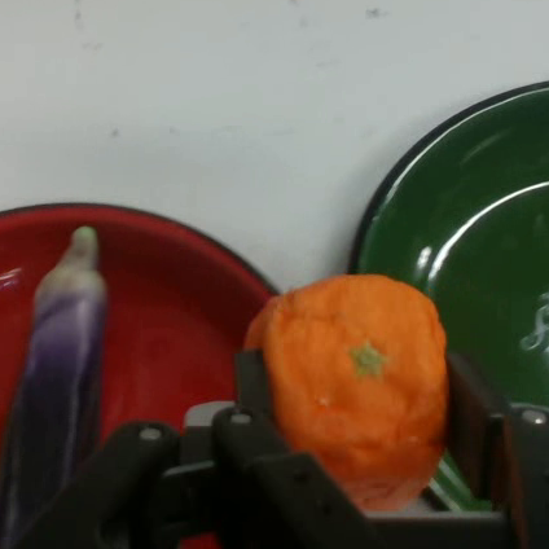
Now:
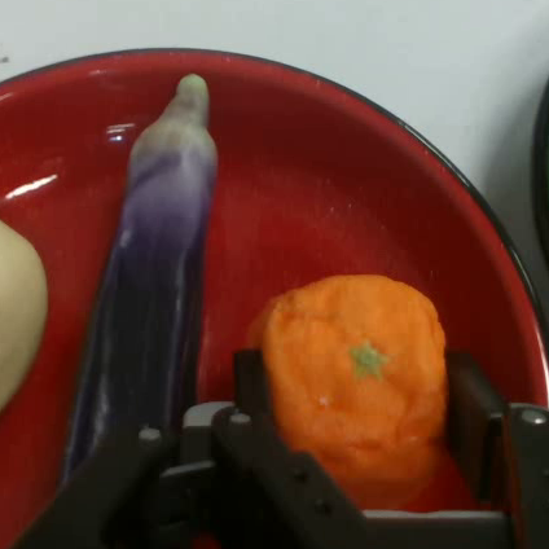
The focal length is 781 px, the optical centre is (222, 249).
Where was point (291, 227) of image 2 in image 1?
[171, 342]
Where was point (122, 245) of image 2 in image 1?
[29, 373]
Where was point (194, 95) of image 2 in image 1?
[86, 243]
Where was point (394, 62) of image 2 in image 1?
[256, 195]
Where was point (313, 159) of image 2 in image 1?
[185, 288]
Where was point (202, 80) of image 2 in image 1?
[92, 230]
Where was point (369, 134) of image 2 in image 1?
[223, 271]
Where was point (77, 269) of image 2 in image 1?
[0, 385]
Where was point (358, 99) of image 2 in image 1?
[213, 243]
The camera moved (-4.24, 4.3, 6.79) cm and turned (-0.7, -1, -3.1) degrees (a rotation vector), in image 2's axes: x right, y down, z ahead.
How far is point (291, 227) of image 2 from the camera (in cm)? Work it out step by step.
Same point in image 1: (171, 342)
Lens distortion: small
With the camera's turn undone = (171, 342) rotated by (0.7, 1, 3.1) degrees = (180, 330)
Shift in x = 180 - 291 = -111 px
Pixels from centre = 180 - 222 = -42 px
Depth = (focal length × move right - pixels from centre × move ahead) / shift = (781 × (-4.24) - (-42) × 6.79) / (-111) = (-3311.44 - (-285.18)) / (-111) = -3026.26 / (-111) = 27.3 cm
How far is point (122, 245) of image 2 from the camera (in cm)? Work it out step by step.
Same point in image 1: (29, 373)
Lens distortion: small
With the camera's turn undone = (29, 373) rotated by (0.7, 1, 3.1) degrees = (38, 353)
Shift in y = 353 - 245 = 108 px
Pixels from centre = 353 - 249 = 104 px
Depth = (focal length × move down - pixels from centre × move ahead) / shift = (781 × 4.3 - 104 × 6.79) / 108 = (3358.3 - 706.16) / 108 = 2652.14 / 108 = 24.6 cm
